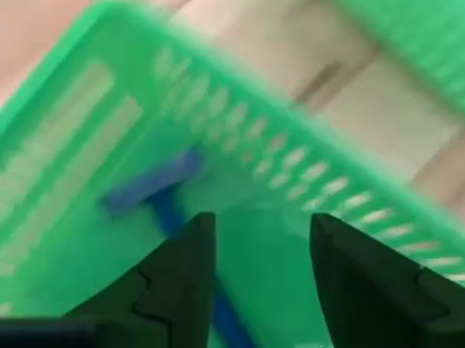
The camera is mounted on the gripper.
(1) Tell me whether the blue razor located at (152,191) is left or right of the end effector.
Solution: My answer: left.
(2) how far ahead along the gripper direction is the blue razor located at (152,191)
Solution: Looks like 4.8 cm.
